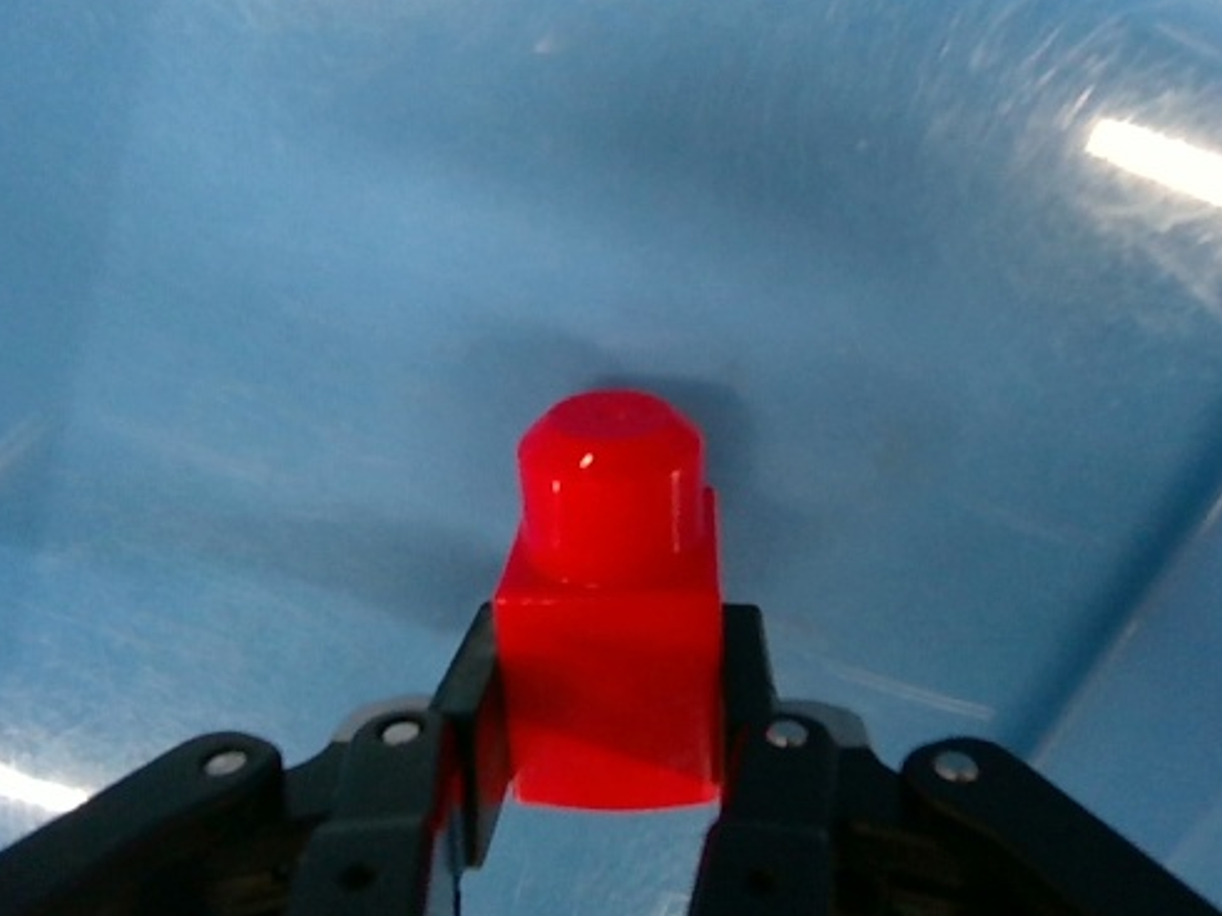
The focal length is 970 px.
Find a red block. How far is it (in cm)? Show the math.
Position in the image: (606, 608)
Edge pixels: (607, 392), (607, 807)
Apparent span = 807 - 392 = 415 px
Real span ≈ 5.9 cm
Distance = focal length × real span / apparent span = 970 × 5.9 / 415 = 13.8 cm
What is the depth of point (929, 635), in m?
0.176
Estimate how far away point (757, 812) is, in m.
0.099
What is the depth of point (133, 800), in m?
0.105
